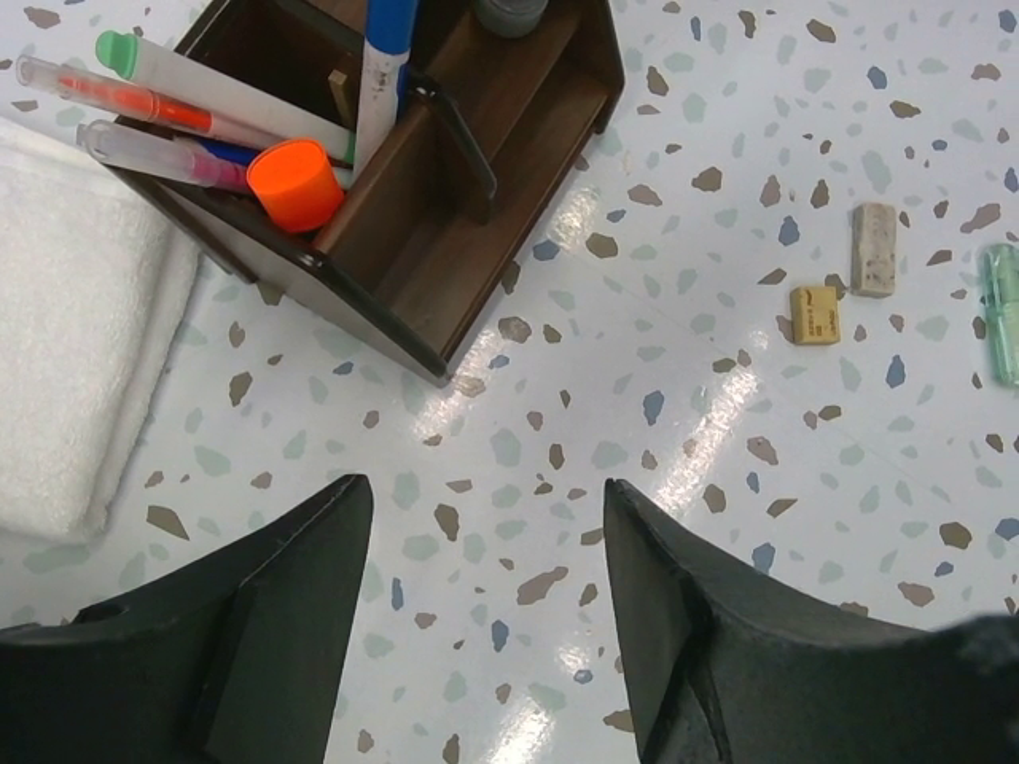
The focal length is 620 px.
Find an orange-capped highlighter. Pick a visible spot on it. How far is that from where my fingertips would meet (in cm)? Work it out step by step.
Where the fingertips would meet: at (485, 489), depth ~ 14.8 cm
Orange-capped highlighter: at (292, 179), depth ~ 19.6 cm
Forward = object depth - fingertip depth = 19.6 - 14.8 = 4.8 cm
Right of the fingertips ~ -6.4 cm
Down from the fingertips ~ -9.1 cm
Total distance = sqrt(forward**2 + right**2 + down**2) = sqrt(4.8**2 + (-6.4)**2 + (-9.1)**2) = 12.1 cm
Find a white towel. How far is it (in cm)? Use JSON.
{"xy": [97, 269], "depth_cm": 29.9}
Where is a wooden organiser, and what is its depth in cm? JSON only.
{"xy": [405, 266], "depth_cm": 30.1}
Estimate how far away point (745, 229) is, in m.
0.365
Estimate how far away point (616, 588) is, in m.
0.130
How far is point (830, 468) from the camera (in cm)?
34.9
